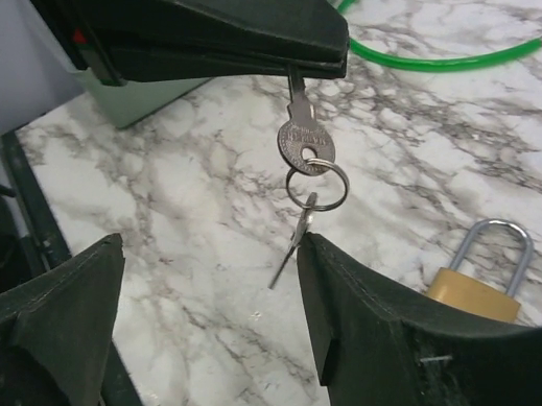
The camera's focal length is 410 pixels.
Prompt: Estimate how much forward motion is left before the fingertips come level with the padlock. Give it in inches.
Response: 2.3 in.

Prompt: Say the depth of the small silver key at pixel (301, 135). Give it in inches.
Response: 4.7 in.

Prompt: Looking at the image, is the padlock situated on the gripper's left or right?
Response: Right.

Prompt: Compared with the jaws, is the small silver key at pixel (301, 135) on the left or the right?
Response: Right.

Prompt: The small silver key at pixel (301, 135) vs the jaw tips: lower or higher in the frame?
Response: Higher.

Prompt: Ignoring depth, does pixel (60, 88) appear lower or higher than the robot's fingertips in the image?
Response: Higher.

